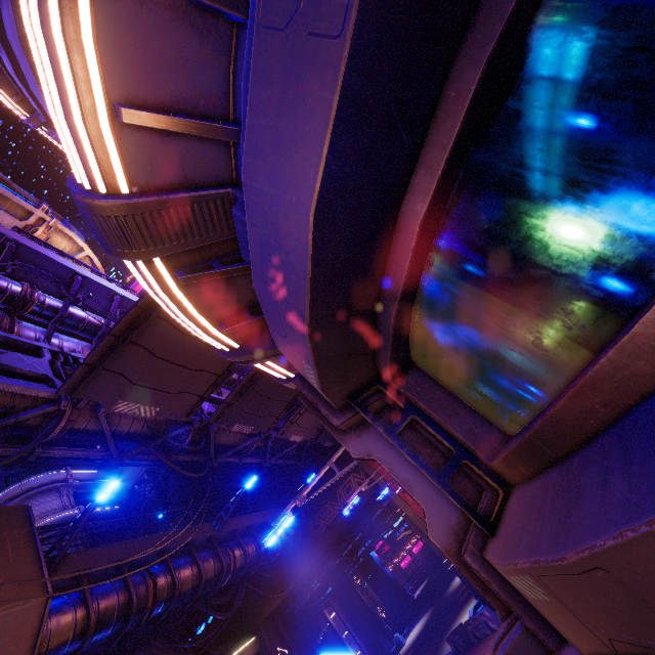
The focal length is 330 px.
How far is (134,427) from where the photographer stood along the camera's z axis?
11.4 m

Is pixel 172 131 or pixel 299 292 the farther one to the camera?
pixel 172 131

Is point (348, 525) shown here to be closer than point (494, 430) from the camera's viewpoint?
No

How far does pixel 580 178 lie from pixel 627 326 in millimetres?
663

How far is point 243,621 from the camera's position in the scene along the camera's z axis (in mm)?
23250

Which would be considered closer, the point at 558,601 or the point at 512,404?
the point at 558,601

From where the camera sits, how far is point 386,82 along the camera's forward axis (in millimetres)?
1415

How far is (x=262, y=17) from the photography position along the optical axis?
5.06ft

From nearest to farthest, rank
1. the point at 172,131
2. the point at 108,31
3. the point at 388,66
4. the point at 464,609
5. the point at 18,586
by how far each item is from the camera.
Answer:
the point at 388,66
the point at 108,31
the point at 172,131
the point at 18,586
the point at 464,609

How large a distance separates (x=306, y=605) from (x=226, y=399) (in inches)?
973

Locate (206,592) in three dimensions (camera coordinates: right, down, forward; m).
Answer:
(-5.64, 12.31, 15.23)

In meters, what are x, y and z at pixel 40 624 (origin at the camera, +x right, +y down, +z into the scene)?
(-6.82, 7.06, 7.78)

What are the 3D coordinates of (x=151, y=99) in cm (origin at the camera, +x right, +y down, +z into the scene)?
(-119, -155, 222)

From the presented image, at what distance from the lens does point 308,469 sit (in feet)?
85.0

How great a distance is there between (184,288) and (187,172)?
1142 mm

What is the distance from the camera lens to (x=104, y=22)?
6.34 feet

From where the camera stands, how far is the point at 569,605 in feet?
5.12

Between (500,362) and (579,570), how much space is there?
1.05 meters

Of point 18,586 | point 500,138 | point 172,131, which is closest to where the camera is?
point 500,138

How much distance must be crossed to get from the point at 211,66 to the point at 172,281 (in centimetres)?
178

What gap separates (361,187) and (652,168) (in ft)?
3.81

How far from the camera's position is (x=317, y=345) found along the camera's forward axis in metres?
2.36

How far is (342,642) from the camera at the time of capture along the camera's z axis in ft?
92.2
